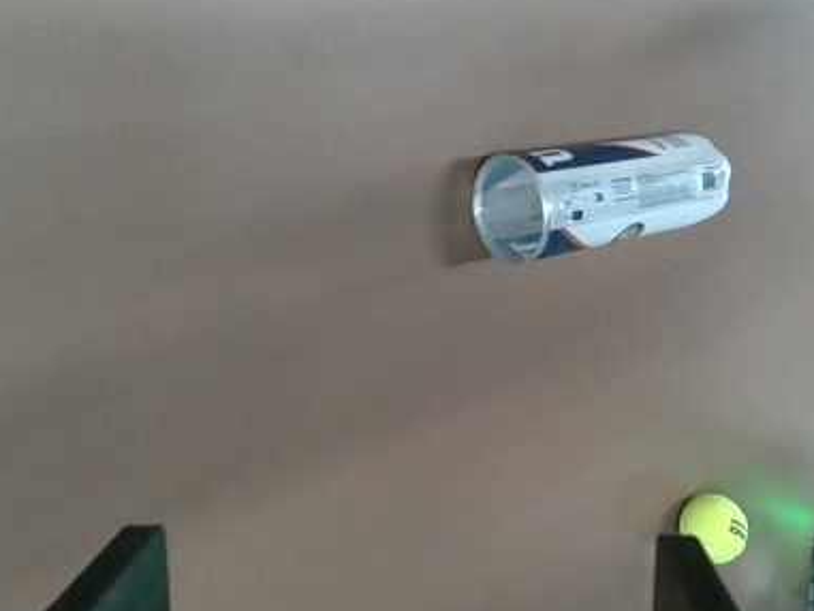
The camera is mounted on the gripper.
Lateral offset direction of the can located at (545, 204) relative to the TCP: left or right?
right
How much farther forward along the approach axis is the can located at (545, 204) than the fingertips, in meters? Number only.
0.390
